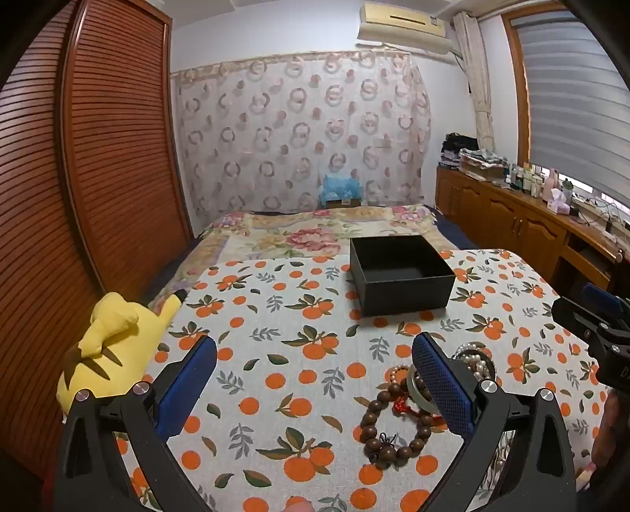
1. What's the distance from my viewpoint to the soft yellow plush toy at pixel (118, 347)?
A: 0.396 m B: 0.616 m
A
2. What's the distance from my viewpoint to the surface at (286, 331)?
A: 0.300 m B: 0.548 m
A
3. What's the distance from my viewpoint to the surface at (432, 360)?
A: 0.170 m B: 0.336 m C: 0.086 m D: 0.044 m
C
